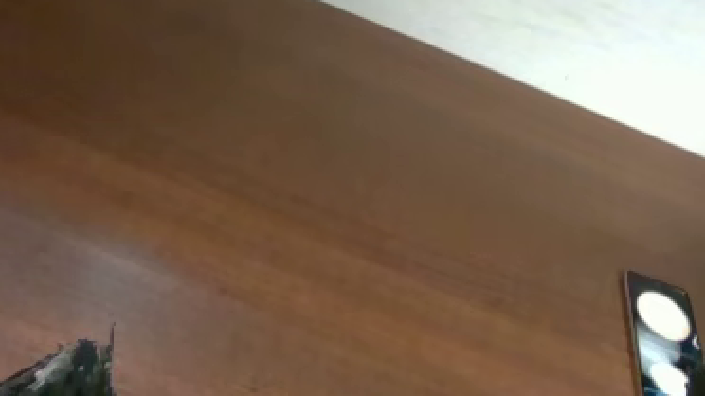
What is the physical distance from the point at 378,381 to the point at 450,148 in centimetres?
31.2

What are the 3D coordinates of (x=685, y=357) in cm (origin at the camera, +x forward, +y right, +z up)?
(54.9, 30.9, -14.8)

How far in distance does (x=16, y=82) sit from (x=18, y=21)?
105mm

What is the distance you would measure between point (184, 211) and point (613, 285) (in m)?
0.415

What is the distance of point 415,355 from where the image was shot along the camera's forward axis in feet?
1.604

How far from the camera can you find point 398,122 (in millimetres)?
704

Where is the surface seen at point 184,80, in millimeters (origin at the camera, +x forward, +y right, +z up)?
(660, -174, 124)

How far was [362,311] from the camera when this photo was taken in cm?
50.6

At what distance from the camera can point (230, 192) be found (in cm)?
56.2

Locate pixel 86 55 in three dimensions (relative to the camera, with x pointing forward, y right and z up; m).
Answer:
(0.648, -0.270, 0.146)

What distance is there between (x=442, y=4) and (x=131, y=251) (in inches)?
20.73

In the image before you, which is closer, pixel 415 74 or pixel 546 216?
pixel 546 216

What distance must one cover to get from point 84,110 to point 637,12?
2.123ft

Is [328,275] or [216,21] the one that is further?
[216,21]

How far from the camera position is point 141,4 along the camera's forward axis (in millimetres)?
739

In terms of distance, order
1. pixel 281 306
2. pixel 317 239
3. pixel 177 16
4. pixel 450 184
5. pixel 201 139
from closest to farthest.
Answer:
pixel 281 306
pixel 317 239
pixel 201 139
pixel 450 184
pixel 177 16

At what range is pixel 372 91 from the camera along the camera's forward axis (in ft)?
2.412

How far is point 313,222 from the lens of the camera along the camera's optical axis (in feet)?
1.846

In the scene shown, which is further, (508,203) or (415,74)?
(415,74)

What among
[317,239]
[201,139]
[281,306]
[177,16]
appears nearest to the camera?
[281,306]

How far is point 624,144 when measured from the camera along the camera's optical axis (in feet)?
2.631

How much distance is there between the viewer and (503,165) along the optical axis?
0.695 m

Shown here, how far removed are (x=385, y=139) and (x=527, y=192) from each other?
0.169m
